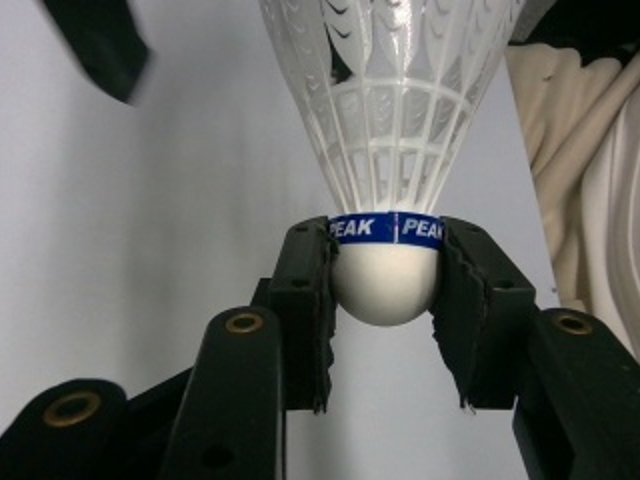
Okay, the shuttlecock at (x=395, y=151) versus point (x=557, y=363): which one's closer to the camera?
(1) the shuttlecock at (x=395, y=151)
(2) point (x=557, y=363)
2
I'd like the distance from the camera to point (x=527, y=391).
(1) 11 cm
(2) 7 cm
2
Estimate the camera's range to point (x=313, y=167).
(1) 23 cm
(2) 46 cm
1
